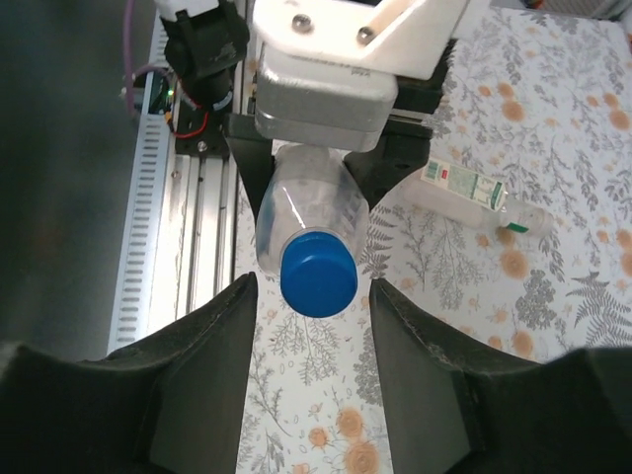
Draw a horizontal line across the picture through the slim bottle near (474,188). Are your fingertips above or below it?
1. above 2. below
2.
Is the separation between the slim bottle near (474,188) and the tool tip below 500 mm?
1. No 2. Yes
2.
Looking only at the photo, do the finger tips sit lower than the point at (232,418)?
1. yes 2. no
2.
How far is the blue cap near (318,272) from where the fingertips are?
0.006 m
